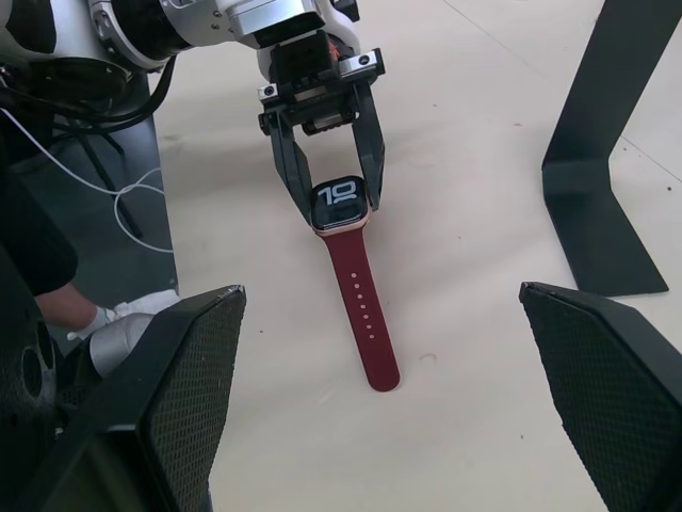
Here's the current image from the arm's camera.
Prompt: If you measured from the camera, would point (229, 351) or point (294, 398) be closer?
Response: Point (229, 351)

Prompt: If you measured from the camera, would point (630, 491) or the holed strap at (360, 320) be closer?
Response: Point (630, 491)

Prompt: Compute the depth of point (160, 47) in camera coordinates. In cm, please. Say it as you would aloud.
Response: Twenty-eight centimetres

